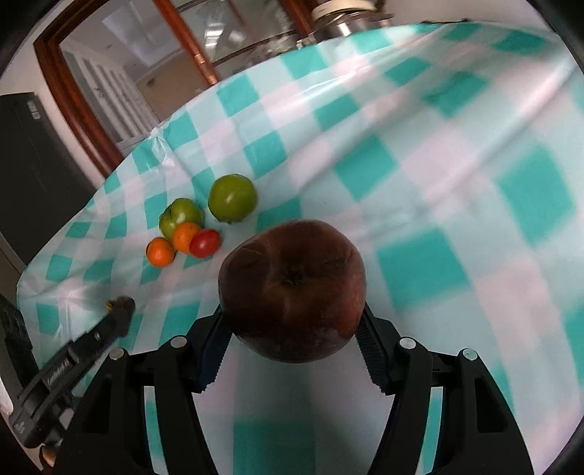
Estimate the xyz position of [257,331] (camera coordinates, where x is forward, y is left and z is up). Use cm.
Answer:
(8.3, 1.4, -3.5)

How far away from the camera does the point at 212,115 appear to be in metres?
0.29

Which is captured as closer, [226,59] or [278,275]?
[278,275]

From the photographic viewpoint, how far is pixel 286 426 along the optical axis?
0.10 meters

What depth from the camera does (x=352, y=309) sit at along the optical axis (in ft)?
0.28

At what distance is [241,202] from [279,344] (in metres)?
0.20

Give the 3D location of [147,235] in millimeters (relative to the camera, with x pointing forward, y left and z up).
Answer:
(342, 261, 13)

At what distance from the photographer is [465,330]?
9.4 cm

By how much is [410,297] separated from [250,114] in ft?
0.99

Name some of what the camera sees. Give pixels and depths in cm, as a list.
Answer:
- big dark-red wrinkled round fruit [292, 292]: 8.3 cm

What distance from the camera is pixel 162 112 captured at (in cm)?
319.1

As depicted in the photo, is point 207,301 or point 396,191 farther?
point 207,301

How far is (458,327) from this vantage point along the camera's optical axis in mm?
98

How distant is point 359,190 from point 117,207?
1.476 ft

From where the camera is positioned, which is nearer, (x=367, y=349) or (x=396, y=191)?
(x=367, y=349)

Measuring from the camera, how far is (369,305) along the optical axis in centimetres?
13.6

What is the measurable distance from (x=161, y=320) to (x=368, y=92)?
36.5 cm

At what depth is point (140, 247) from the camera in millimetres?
332
